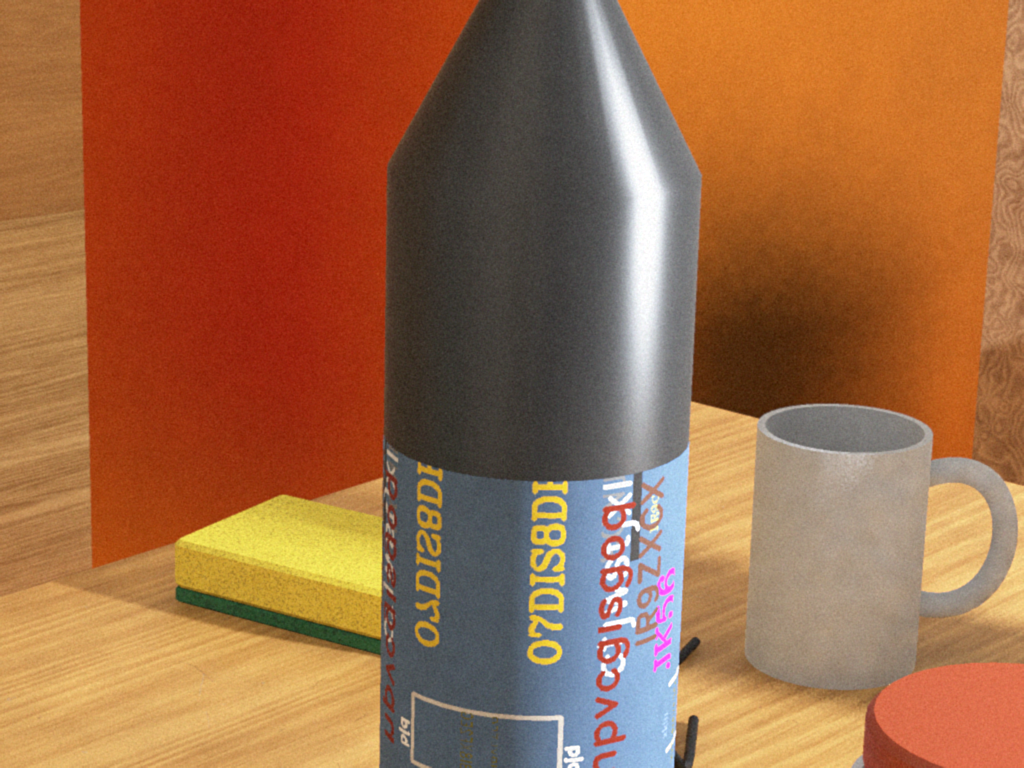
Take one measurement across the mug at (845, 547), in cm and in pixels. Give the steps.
Physical size ≈ 10.2 cm
Edges: (751, 542), (1013, 556)
Size in pixels = sqrt((1013 - 751)^2 + (556 - 542)^2) = 262 px
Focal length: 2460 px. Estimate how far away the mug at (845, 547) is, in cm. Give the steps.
Distance = focal length * physical size / size in pixels = 2460 * 10.2 / 262 = 95.8 cm
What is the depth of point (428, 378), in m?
0.672
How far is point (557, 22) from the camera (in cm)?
65.7
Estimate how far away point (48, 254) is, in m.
4.263
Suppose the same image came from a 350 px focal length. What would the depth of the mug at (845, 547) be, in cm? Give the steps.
Distance = focal length * physical size / size in pixels = 350 * 10.2 / 262 = 13.6 cm
